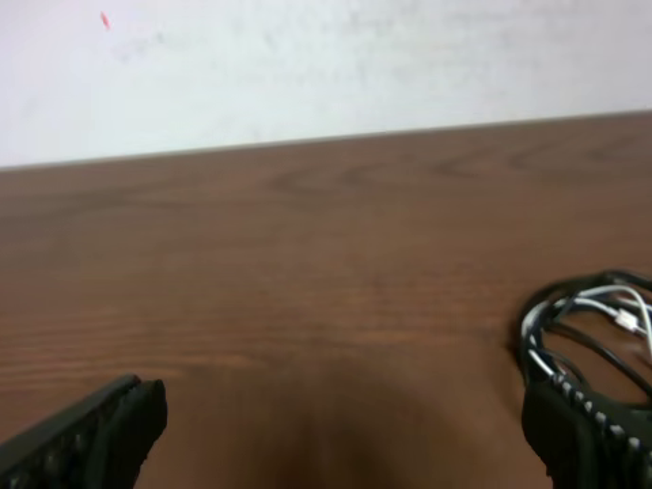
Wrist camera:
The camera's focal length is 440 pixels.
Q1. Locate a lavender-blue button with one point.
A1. Not in the image

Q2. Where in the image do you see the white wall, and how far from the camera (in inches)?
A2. [317, 68], 21.4 inches

